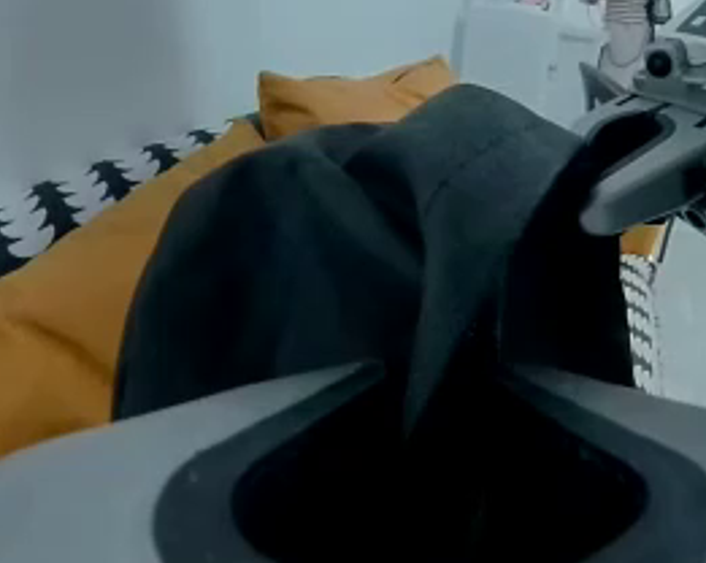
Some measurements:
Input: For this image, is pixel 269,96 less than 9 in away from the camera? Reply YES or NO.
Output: NO
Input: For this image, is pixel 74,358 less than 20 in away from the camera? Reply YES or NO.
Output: YES
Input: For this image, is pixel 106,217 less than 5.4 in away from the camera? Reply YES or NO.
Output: NO
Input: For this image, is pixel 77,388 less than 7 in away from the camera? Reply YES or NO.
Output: NO
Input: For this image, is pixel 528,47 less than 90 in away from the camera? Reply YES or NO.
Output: YES
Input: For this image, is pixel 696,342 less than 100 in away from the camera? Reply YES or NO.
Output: YES
